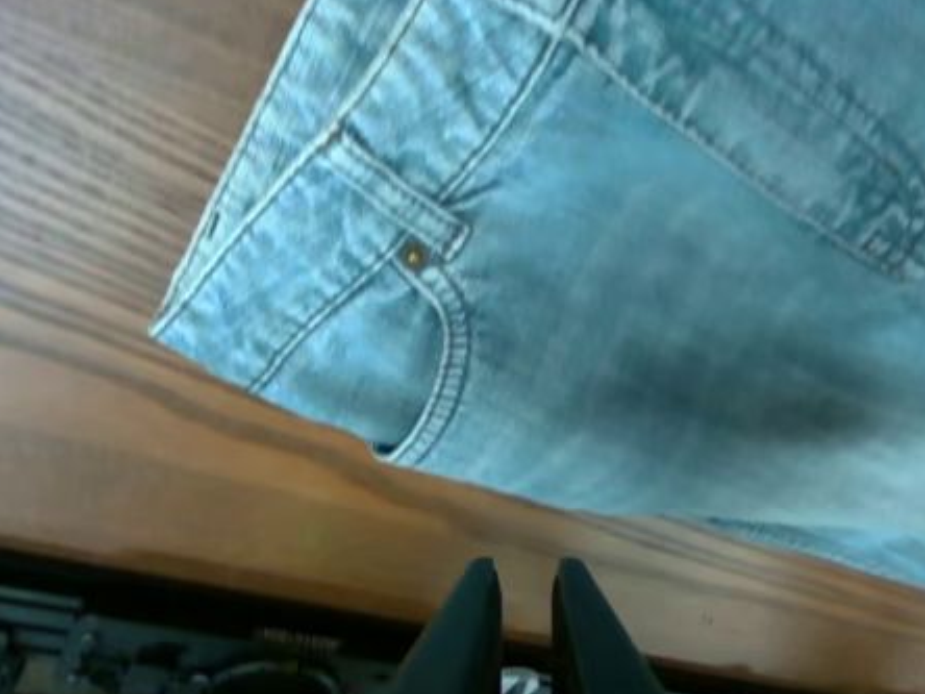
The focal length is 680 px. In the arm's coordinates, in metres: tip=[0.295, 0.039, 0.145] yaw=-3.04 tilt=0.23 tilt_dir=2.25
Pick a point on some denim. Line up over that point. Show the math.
Denim: pixel (705, 246)
Spot straight below the gripper: (473, 184)
Offset right in the image ≈ 0.080 m
Offset up in the image ≈ -0.028 m
Image right, in the arm's axes = (cos(yaw), sin(yaw)) = (cos(-3.04), sin(-3.04)) = (-0.995, -0.101)
Image up, in the arm's axes = (-sin(yaw), cos(yaw)) = (0.101, -0.995)
Move = offset right · image right + offset up · image up = 0.080 · (-0.995, -0.101) + (-0.028) · (0.101, -0.995) = (-0.082, 0.020) m
New position = tip + move = (0.295, 0.039) + (-0.082, 0.020) = (0.213, 0.059) m
Length of the move = √((-0.082)² + 0.020²) = 0.084 m
Lined up before the move (within 0.02 m)? 0.084 ≥ 0.02, so no
